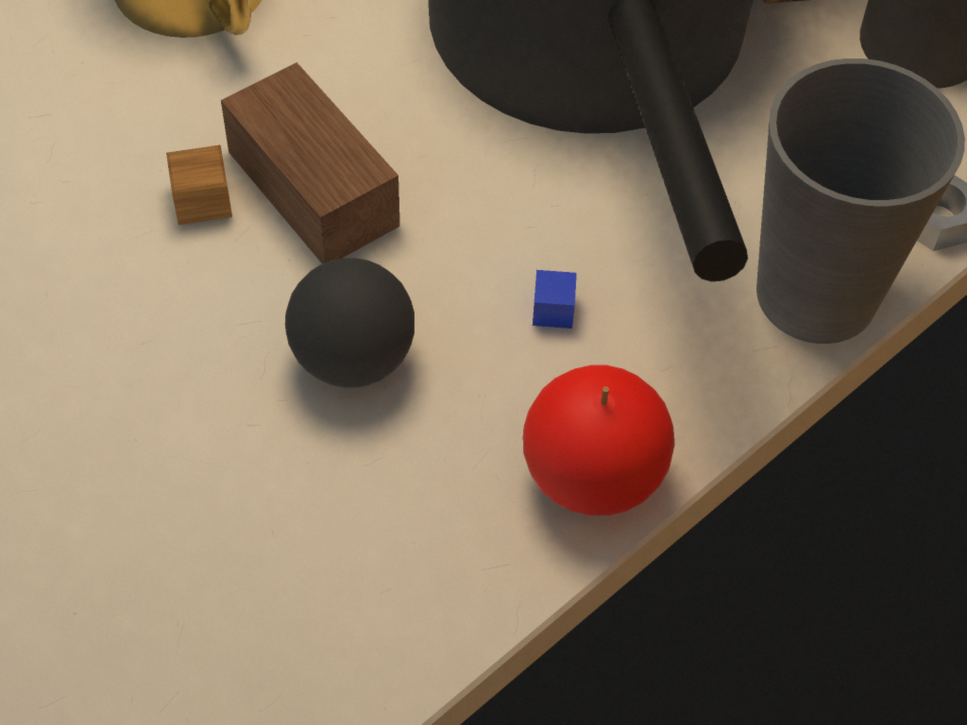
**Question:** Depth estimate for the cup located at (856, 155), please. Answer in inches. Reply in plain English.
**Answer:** It's about 31 inches away.

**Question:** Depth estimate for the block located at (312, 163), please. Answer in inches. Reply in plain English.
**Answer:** It's about 32 inches away.

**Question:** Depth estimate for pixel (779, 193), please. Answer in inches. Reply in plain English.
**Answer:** It's about 29 inches away.

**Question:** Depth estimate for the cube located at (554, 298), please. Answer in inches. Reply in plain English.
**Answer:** It's about 31 inches away.

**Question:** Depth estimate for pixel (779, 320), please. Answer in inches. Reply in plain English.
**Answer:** It's about 31 inches away.

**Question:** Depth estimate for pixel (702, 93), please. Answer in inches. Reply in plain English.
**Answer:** It's about 34 inches away.

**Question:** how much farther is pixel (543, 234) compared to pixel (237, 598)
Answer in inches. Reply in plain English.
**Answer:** Pixel (543, 234) is 4 inches farther back.

